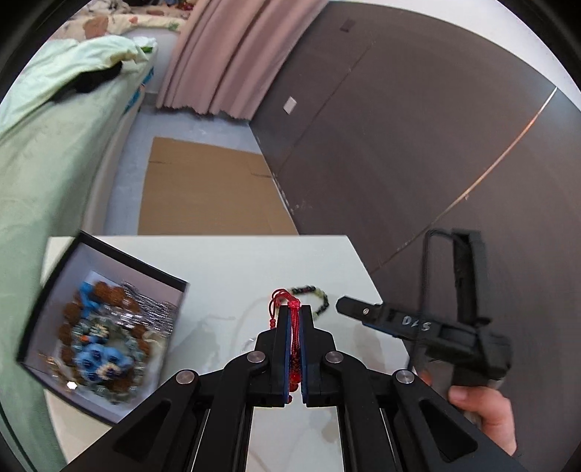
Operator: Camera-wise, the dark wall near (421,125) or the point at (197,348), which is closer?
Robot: the point at (197,348)
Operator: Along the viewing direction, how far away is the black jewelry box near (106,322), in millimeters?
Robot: 116 millimeters
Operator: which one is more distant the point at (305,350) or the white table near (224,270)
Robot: the white table near (224,270)
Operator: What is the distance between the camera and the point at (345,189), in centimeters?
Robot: 84.8 centimeters
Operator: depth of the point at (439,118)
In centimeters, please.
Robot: 53.5 centimeters
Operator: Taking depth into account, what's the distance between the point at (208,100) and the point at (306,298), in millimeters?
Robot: 1458 millimeters
